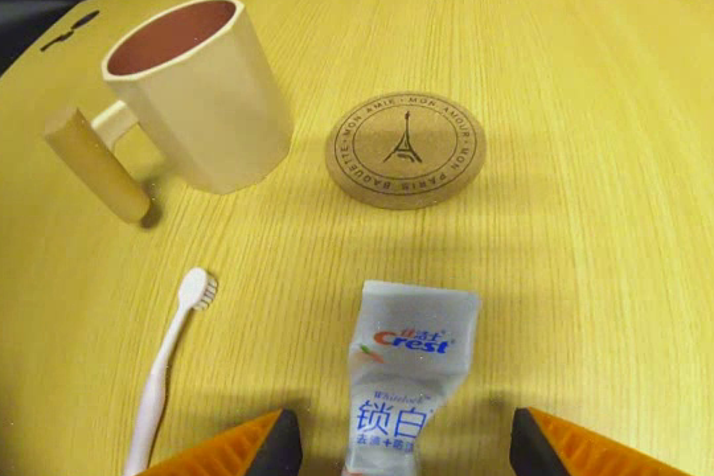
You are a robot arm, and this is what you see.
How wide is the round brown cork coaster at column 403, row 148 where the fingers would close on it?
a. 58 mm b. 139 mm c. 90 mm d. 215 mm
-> c. 90 mm
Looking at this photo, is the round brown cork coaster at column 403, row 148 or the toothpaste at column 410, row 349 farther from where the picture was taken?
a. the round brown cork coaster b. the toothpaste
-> a. the round brown cork coaster
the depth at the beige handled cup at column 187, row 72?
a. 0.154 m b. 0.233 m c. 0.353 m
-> a. 0.154 m
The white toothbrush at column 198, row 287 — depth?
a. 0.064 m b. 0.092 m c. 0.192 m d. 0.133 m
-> c. 0.192 m
